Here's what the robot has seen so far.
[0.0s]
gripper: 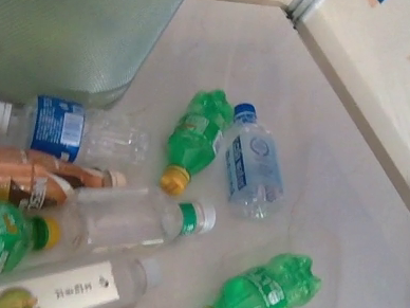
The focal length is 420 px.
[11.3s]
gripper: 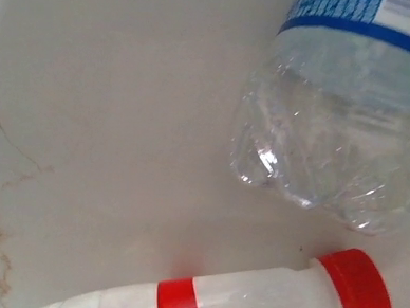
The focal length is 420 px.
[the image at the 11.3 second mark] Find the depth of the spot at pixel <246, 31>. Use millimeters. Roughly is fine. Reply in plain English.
The spot at pixel <246, 31> appears at a camera distance of 167mm.
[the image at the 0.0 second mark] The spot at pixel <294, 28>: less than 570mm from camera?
no
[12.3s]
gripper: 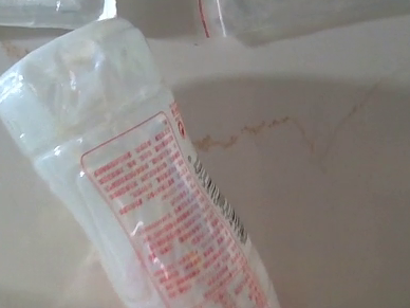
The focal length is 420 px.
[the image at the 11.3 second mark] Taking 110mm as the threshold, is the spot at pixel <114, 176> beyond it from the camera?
yes
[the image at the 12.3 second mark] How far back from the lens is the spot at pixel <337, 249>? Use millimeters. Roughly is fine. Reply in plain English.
The image puts the spot at pixel <337, 249> at a depth of 198mm.
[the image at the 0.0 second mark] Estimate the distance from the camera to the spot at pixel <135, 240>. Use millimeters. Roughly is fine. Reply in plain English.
The spot at pixel <135, 240> has a depth from the camera of 382mm.
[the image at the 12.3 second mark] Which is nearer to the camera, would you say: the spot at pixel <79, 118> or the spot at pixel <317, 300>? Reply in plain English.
Looking at the spot at pixel <79, 118> and the spot at pixel <317, 300>, the camera sits closer to the spot at pixel <79, 118>.
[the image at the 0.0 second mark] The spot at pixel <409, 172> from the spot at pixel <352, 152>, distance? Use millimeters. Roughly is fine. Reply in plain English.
In the real scene, the spot at pixel <409, 172> and the spot at pixel <352, 152> are separated by 152mm, point to point.
